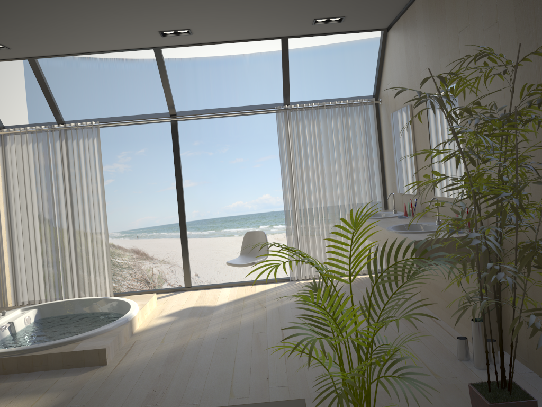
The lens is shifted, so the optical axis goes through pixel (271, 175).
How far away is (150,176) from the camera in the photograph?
15417 mm

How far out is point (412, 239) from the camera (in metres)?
3.12

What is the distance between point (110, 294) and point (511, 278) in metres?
4.81

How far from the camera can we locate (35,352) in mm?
3479

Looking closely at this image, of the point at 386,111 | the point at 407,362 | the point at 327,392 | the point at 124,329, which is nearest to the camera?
the point at 327,392

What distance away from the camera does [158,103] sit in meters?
15.6

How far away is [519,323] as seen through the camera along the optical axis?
1.85m

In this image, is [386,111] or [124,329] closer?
[124,329]

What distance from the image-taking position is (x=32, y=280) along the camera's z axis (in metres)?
5.52

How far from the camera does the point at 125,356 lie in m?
3.58

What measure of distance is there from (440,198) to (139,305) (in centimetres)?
300

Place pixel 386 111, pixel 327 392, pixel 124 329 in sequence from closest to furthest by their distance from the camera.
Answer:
1. pixel 327 392
2. pixel 124 329
3. pixel 386 111

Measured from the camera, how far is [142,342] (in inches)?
153

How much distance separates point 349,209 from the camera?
5557 mm

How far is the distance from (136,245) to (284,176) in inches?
427

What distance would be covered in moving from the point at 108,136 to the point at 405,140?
12.2 m

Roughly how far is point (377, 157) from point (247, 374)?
3.26 m

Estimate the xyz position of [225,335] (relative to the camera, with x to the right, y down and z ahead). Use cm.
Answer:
(-38, 132, 388)

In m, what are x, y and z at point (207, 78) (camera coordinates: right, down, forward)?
(-2.16, -3.29, 15.88)

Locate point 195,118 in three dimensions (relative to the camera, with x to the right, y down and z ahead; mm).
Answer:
(-907, -684, 5637)

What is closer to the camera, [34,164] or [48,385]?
[48,385]

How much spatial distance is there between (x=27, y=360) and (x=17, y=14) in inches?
106

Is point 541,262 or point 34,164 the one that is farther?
point 34,164
